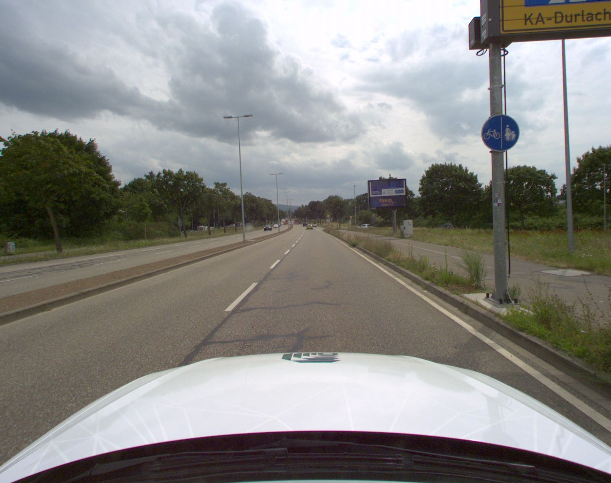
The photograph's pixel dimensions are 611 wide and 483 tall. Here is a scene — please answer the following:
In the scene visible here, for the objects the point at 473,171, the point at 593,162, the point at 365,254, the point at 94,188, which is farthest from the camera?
the point at 473,171

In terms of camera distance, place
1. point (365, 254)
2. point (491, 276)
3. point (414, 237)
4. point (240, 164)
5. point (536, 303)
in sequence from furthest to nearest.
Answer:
point (240, 164)
point (414, 237)
point (365, 254)
point (491, 276)
point (536, 303)

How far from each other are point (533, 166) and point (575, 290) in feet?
186

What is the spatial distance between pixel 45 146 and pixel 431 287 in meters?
27.5

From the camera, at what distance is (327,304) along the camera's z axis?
6436mm

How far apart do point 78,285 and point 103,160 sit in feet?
123

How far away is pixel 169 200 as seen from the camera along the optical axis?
47.6 m

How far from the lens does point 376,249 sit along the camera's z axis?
48.9ft

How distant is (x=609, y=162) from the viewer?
4496cm

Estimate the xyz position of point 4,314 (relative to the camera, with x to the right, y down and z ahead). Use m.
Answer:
(-4.83, 1.15, 5.60)

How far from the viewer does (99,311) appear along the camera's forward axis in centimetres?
632

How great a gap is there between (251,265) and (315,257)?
350 centimetres

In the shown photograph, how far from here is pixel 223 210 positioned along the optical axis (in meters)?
74.3

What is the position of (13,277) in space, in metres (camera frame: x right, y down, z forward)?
(-10.24, 1.21, 12.16)

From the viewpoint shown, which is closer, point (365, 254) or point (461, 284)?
point (461, 284)

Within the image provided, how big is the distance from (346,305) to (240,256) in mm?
11021

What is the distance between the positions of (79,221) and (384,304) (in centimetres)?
4259

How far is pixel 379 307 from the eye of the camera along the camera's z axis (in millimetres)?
6281

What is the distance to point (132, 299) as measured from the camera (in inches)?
287

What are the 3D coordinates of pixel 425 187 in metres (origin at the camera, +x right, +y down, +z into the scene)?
(21.18, -9.38, 59.98)

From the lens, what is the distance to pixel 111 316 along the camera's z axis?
593 centimetres
